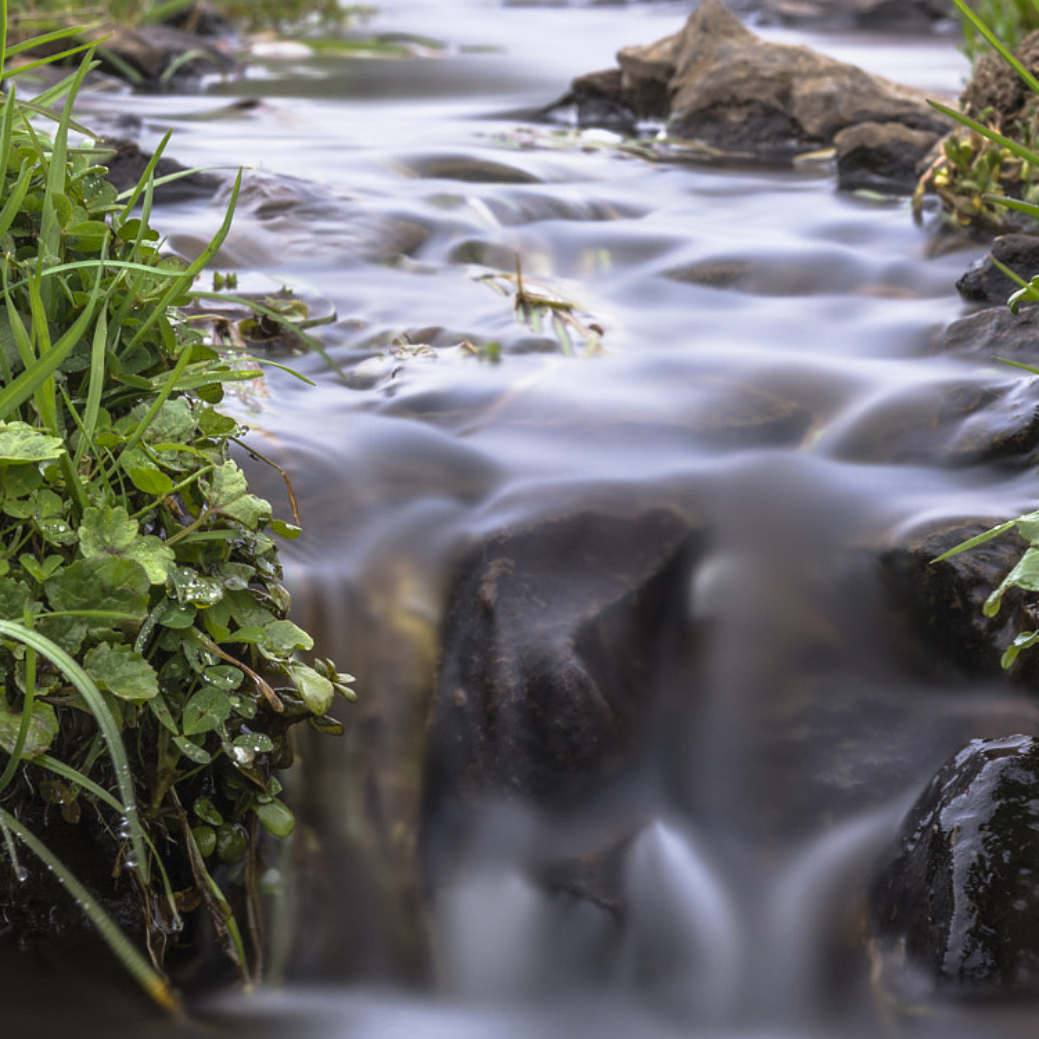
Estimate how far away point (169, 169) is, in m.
4.63
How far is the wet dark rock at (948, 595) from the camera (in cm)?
265.0
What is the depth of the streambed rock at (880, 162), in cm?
506.2
